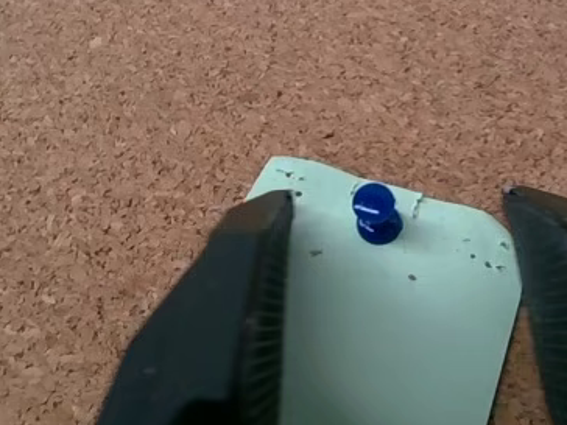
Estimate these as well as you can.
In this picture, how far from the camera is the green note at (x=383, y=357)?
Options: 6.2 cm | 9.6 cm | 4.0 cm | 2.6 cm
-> 9.6 cm
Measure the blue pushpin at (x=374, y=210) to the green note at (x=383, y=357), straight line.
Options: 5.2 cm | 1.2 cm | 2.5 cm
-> 2.5 cm
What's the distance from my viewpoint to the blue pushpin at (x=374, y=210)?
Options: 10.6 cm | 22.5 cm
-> 10.6 cm
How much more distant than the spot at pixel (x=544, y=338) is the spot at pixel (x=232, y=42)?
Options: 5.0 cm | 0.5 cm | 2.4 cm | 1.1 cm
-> 5.0 cm
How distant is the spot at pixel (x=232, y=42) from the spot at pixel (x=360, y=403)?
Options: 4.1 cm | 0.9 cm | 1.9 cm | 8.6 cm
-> 8.6 cm
